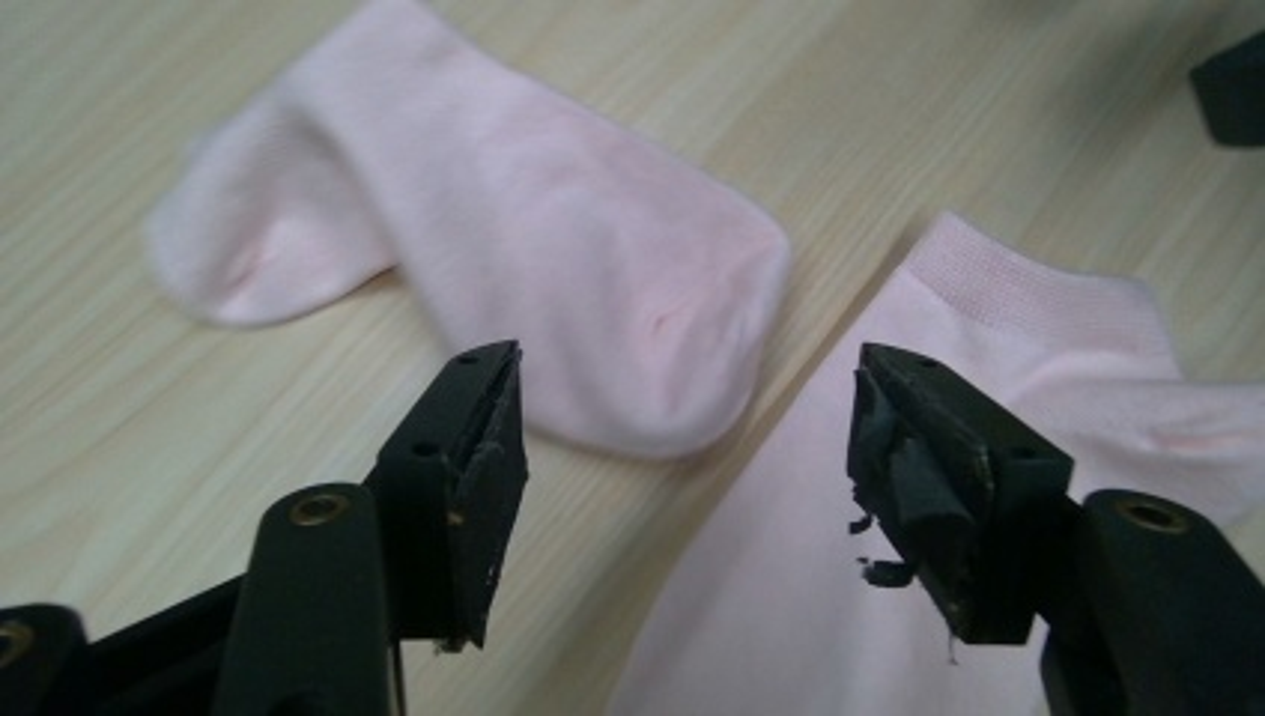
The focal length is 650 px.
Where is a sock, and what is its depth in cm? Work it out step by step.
Location: (407, 156)
Edges: (222, 131), (774, 315)
Size in pixels = √((774 − 222)² + (315 − 131)²) = 582 px
Physical size ≈ 16.4 cm
Depth = focal length × physical size / size in pixels = 650 × 16.4 / 582 = 18.3 cm
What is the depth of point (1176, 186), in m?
0.178
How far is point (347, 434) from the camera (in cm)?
15.7
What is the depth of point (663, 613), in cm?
14.4
